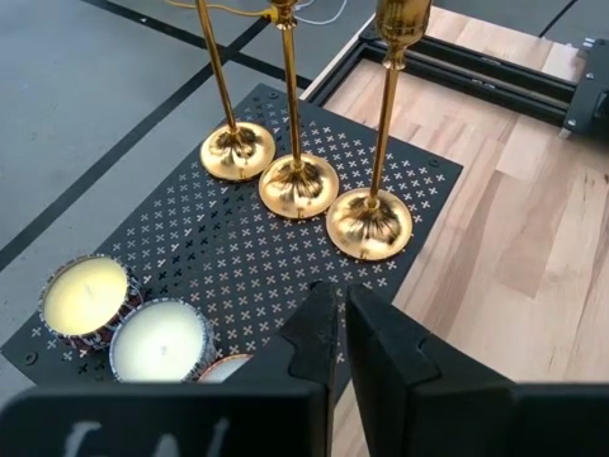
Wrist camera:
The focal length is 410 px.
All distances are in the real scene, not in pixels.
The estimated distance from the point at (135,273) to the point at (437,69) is 52.6 centimeters.
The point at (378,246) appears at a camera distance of 31.1 centimeters.
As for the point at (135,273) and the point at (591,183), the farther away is the point at (591,183).
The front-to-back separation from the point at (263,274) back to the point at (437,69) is 30.8 centimeters.
